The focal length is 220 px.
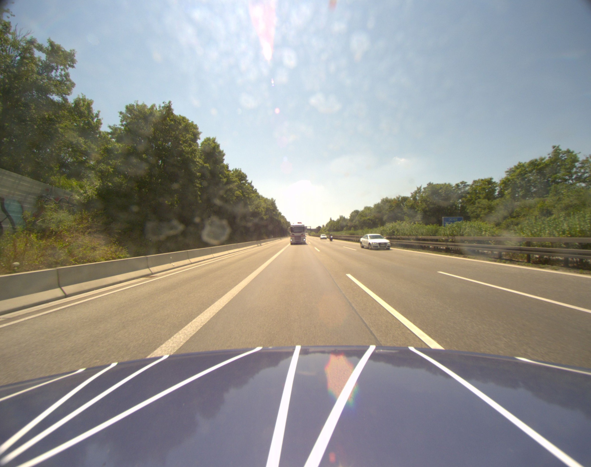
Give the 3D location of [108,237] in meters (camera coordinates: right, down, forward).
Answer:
(-10.82, 0.24, 12.86)

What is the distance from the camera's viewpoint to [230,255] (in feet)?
64.4

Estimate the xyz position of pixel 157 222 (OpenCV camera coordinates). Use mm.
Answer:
(-10794, -834, 17299)

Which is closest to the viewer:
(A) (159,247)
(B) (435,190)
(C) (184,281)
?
(C) (184,281)

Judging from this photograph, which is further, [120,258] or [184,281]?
[120,258]

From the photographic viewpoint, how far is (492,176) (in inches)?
2027

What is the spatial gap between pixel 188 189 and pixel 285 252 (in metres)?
10.2

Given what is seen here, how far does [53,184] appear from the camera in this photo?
1285cm

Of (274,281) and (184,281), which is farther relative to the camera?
(184,281)

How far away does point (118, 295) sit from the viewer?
685cm

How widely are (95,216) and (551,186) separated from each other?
209 feet

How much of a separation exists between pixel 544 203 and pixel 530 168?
40.3 ft

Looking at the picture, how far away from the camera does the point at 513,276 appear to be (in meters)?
7.50

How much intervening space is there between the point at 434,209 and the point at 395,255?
46233 mm

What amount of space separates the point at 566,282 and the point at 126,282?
14.6 meters

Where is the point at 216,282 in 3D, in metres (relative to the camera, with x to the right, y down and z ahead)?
(-2.95, 1.83, 8.22)

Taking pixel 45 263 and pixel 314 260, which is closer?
pixel 45 263

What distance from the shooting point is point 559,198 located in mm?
33254

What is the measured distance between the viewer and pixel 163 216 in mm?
19485

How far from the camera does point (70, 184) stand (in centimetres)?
1578

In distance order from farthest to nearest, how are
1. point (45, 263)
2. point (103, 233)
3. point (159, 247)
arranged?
1. point (159, 247)
2. point (103, 233)
3. point (45, 263)

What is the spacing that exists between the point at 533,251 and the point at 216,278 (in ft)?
42.3

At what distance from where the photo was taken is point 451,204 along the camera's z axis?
5067 centimetres
